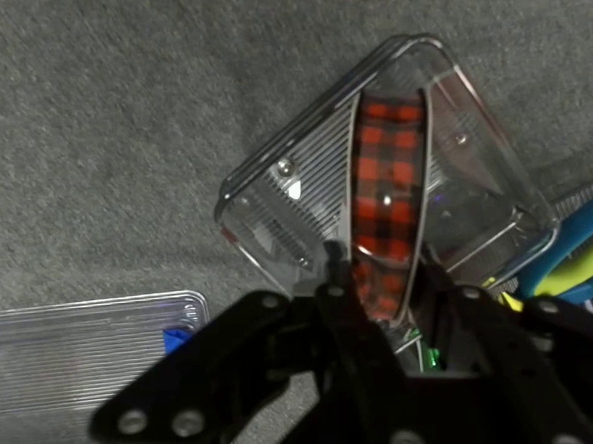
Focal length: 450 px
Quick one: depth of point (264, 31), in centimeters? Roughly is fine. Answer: 23
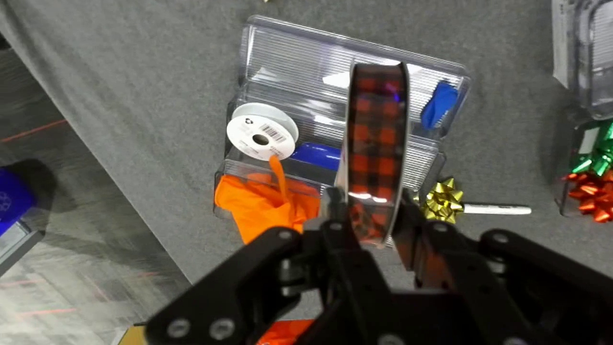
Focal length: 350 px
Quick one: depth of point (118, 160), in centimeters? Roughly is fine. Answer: 57
